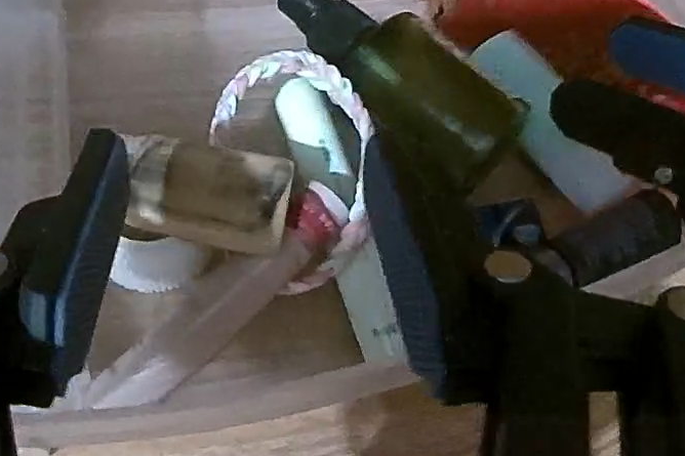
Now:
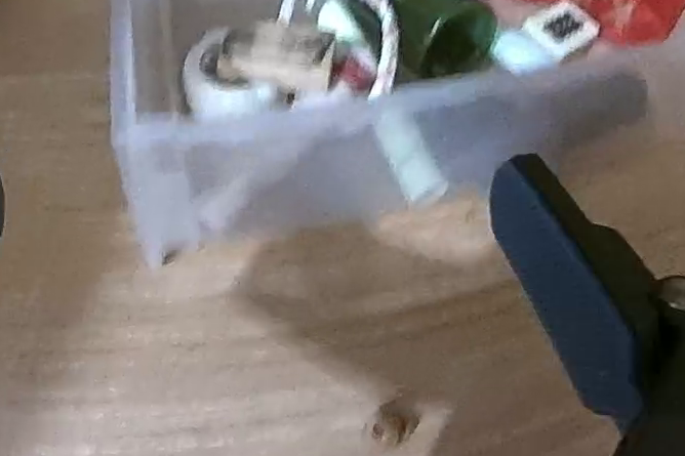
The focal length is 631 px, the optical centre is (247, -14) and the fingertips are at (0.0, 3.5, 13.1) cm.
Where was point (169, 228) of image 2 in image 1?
[54, 414]
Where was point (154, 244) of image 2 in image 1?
[33, 431]
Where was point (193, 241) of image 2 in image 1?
[87, 430]
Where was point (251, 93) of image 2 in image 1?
[169, 255]
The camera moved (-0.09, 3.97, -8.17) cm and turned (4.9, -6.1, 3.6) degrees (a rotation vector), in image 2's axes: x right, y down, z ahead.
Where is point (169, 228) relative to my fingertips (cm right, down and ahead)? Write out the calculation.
In image 1: (54, 414)
Lens distortion: too large to triangulate
Depth by eye ~ 18.8 cm
Right of the camera ~ -2.5 cm
Down from the camera ~ 7.6 cm
From the fingertips = (right, down, depth) - fingertips = (-2.5, 7.6, 18.8) - (0.0, 3.5, 13.1) = (-2.5, 4.1, 5.7) cm
Is that point where the fingertips would close? no
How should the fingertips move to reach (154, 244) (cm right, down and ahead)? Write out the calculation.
In image 1: (33, 431)
Lens distortion: too large to triangulate
Depth by eye ~ 19.0 cm
Right of the camera ~ -3.0 cm
Down from the camera ~ 8.3 cm
From the fingertips = (right, down, depth) - fingertips = (-3.0, 8.3, 19.0) - (0.0, 3.5, 13.1) = (-3.0, 4.8, 5.9) cm
Is that point where the fingertips would close? no
